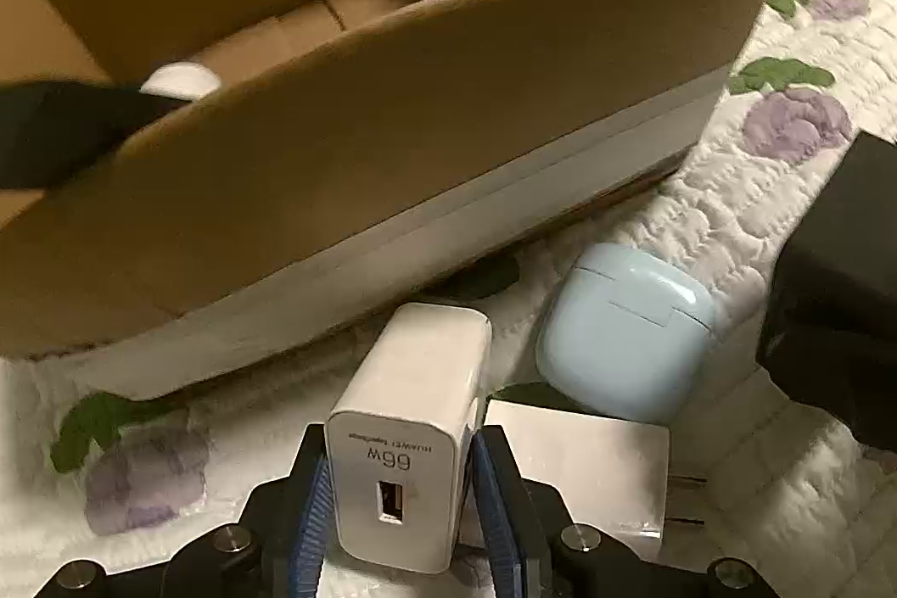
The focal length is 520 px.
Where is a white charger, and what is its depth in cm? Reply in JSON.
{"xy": [401, 426], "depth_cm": 9.9}
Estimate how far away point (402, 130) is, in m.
0.088
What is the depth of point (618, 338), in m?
0.137
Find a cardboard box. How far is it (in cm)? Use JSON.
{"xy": [467, 8], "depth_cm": 6.9}
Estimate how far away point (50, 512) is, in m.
0.141
